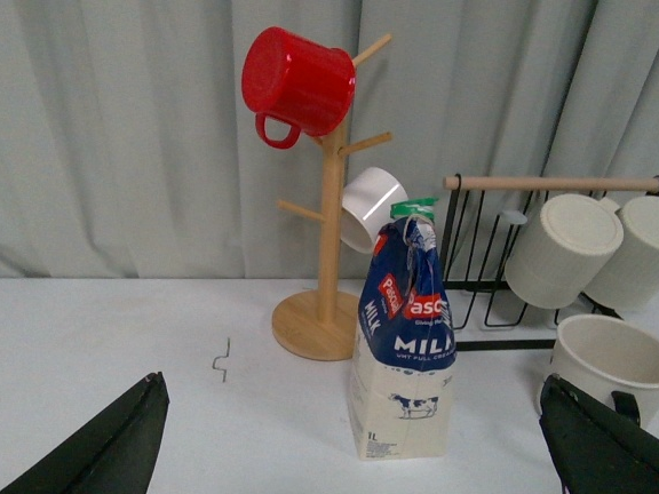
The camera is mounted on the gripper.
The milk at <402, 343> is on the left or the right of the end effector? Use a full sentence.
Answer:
Relative to the gripper, the milk at <402, 343> is on the right.
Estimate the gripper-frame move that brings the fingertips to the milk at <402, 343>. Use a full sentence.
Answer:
The TCP reaches the milk at <402, 343> after a tool-frame translation of 5.9 cm right, 12.6 cm down and 17.5 cm forward.
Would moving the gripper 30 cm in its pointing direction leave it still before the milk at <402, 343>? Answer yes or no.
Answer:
no
